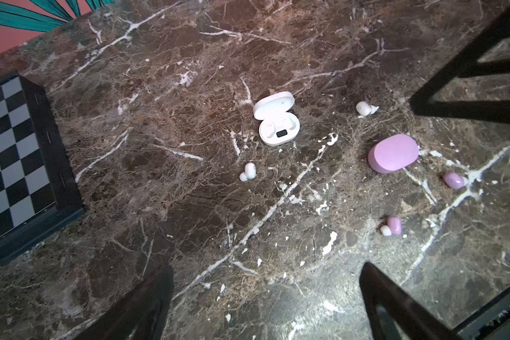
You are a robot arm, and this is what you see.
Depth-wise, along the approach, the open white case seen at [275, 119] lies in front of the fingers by 21.5 cm.
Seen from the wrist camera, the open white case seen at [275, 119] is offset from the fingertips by 2.0 cm to the right.
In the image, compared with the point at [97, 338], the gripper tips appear higher.
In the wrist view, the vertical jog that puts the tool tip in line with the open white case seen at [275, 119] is 1.7 cm up.
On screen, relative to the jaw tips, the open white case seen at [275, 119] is higher.
